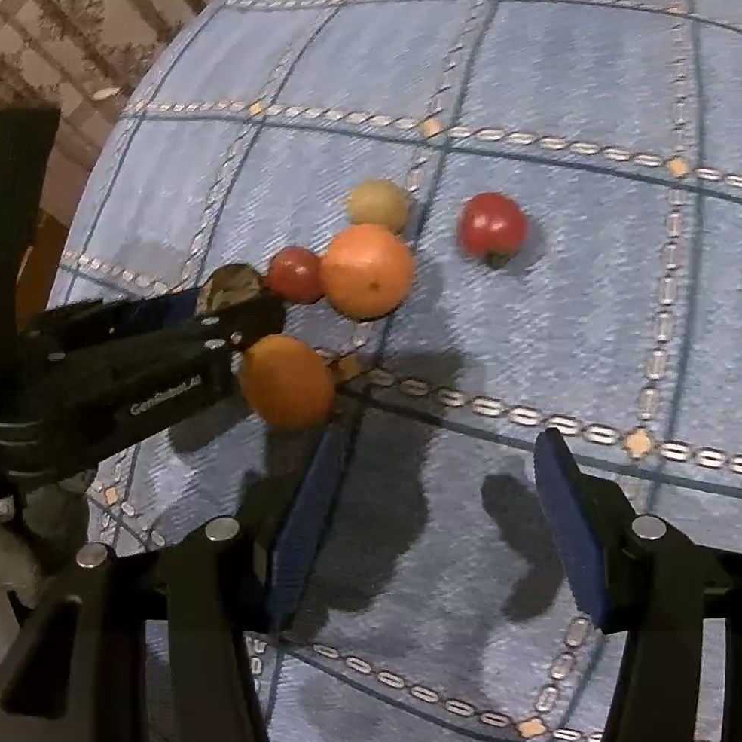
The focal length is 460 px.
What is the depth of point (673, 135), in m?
0.195
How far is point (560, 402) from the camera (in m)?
0.179
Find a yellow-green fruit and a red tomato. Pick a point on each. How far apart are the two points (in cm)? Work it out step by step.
Yellow-green fruit: at (375, 202), depth ≈ 20.4 cm
Red tomato: at (291, 276), depth ≈ 20.5 cm
Offset in the image plane ≈ 5.1 cm
Depth offset = 20.5 − 20.4 = 0.1 cm
Total distance = √(offset in the image plane² + depth offset²) = √(5.1² + 0.1²) = 5.1 cm
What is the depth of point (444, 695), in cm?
14.7
